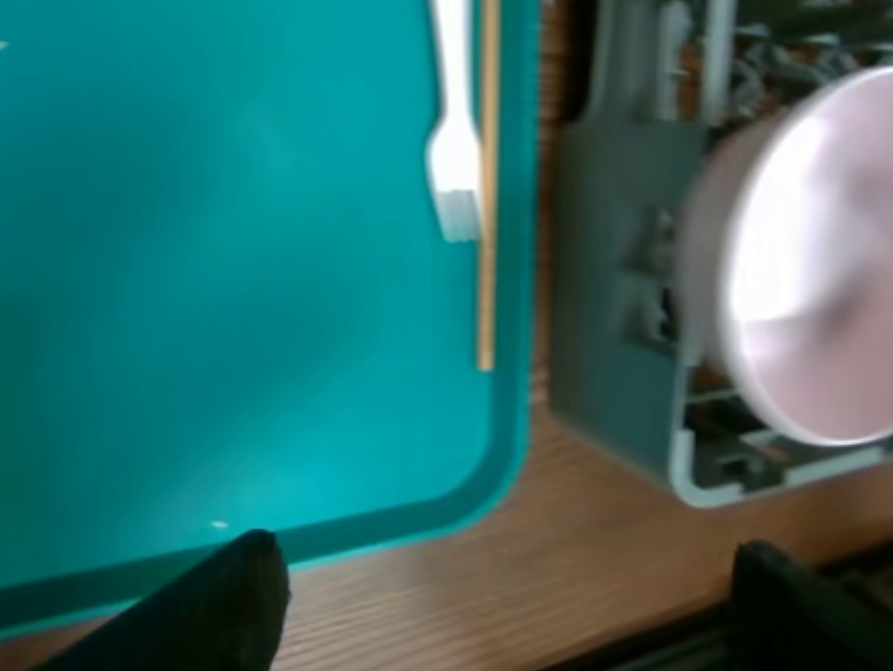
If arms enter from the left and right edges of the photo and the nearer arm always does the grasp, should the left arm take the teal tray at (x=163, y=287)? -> Yes
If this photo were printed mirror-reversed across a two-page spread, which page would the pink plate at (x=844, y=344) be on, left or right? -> Left
